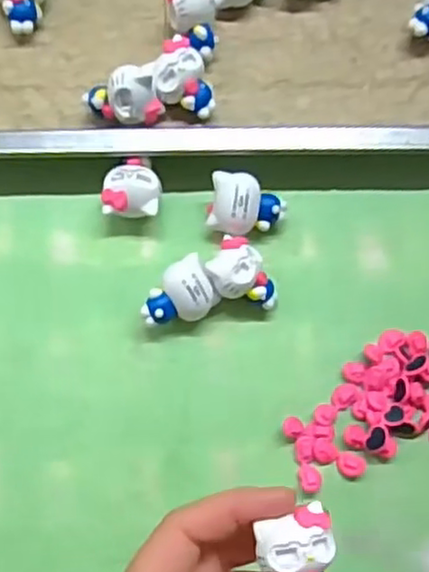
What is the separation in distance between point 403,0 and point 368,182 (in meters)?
0.095

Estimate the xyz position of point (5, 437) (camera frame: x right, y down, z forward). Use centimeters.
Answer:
(-9.1, 6.6, 27.8)

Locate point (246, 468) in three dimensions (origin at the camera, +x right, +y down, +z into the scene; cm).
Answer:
(1.4, 8.0, 28.0)

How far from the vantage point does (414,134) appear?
321mm

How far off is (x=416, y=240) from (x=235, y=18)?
14.1 centimetres

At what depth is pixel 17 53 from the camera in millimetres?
337

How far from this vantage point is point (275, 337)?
300 mm

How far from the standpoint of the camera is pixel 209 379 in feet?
0.954

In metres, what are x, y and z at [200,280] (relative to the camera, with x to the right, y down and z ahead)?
(-0.006, -0.001, 0.286)

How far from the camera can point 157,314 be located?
0.932 feet

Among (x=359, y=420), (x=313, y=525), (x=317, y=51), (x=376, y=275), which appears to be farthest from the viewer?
(x=317, y=51)

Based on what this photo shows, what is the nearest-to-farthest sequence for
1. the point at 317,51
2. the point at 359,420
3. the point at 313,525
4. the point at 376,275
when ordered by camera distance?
1. the point at 313,525
2. the point at 359,420
3. the point at 376,275
4. the point at 317,51

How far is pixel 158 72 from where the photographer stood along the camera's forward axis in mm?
320

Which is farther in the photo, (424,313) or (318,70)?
(318,70)

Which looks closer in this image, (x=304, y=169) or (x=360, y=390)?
(x=360, y=390)

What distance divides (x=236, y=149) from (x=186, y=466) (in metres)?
0.148

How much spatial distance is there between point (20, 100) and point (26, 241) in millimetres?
69

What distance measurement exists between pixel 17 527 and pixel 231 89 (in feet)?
0.741

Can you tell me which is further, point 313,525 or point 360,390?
point 360,390

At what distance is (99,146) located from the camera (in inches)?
12.07

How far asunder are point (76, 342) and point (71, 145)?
0.086m

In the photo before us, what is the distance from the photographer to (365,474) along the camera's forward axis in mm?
283

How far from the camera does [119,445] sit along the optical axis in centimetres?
27.9
